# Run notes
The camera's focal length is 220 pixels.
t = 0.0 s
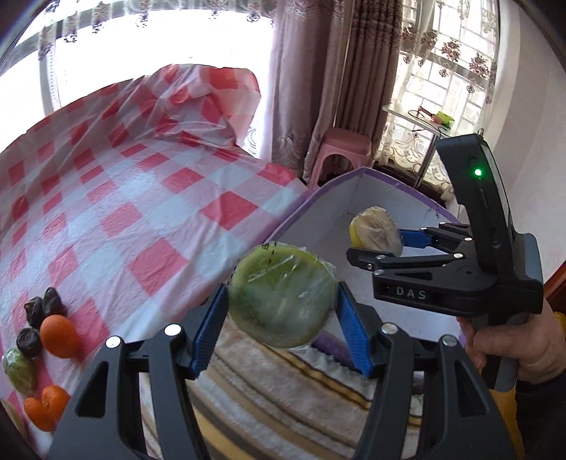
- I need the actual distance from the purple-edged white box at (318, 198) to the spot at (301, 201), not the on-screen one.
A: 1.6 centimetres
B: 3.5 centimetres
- B
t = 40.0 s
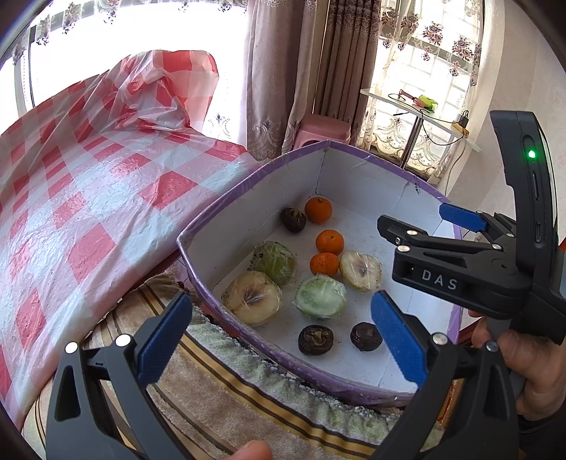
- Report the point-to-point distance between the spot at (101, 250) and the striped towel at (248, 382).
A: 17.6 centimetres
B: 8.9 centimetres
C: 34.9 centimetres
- A
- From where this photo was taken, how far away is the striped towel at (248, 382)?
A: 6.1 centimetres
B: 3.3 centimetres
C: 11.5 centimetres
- C
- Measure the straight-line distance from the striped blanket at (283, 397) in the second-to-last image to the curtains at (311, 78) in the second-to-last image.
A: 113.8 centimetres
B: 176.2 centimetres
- A
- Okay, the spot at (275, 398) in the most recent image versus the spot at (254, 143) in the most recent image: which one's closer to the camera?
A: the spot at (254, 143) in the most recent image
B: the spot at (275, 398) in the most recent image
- B
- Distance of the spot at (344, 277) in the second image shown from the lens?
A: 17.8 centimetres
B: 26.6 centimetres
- B
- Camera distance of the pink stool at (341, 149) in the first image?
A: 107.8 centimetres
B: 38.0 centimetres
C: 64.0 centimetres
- A
